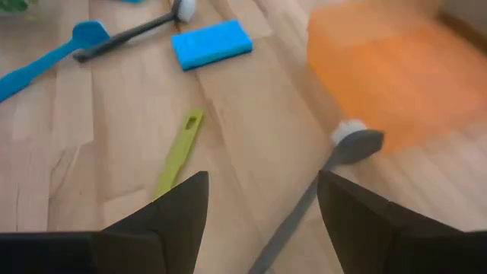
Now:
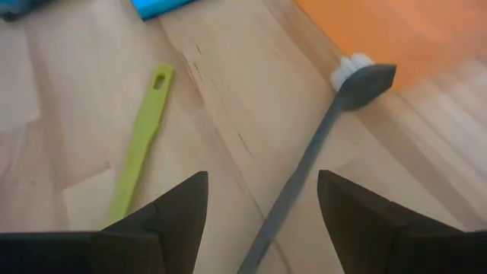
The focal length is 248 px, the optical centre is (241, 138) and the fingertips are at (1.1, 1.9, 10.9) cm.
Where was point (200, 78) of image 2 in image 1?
[224, 124]
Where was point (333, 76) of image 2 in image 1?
[333, 134]
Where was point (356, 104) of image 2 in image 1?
[351, 160]
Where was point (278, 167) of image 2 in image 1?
[279, 205]
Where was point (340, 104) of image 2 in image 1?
[336, 158]
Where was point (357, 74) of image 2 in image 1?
[352, 135]
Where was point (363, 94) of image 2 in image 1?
[356, 153]
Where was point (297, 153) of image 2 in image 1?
[297, 195]
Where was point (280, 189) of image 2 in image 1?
[279, 223]
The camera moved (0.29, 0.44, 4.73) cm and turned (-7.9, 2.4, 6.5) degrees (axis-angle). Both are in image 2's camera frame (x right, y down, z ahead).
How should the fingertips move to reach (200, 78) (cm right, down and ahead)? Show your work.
Same point in image 1: (224, 124)
Lens distortion: small
With the camera's turn undone = (224, 124) rotated by (7.9, -2.4, -6.5) degrees = (210, 92)
Disparity in y = 92 - 78 = 14 px
Pixels from centre = 92 - 138 = -46 px
Depth = (focal length · move down - pixels from centre · move ahead) / disparity = (248 · 0.44 - (-46) · 4.73) / 14 = (109.12 - (-217.58)) / 14 = 326.7 / 14 = 23.3 cm
Right of the camera = (x - centre x) · depth / focal length = (200 - 241) · 23.3 / 248 = -3.9 cm
Down from the camera = (y - centre y) · depth / focal length = (78 - 138) · 23.3 / 248 = -5.6 cm
Offset = (right, down, depth) - fingertips = (-3.9, -5.6, 23.3) - (1.1, 1.9, 10.9) = (-5.0, -7.5, 12.4) cm
If I closed now, would that point be between the fingertips? no
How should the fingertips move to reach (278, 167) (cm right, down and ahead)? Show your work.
Same point in image 1: (279, 205)
Lens distortion: small
With the camera's turn undone = (279, 205) rotated by (7.9, -2.4, -6.5) degrees = (273, 165)
Disparity in x = 273 - 278 = -5 px, too small to triangulate
Depth by eye ≈ 19.7 cm
Right of the camera = (x - centre x) · depth / focal length = (278 - 241) · 19.7 / 248 = 2.9 cm
Down from the camera = (y - centre y) · depth / focal length = (167 - 138) · 19.7 / 248 = 2.3 cm
Offset = (right, down, depth) - fingertips = (2.9, 2.3, 19.7) - (1.1, 1.9, 10.9) = (1.8, 0.4, 8.8) cm
If I closed now, would that point be between the fingertips? no
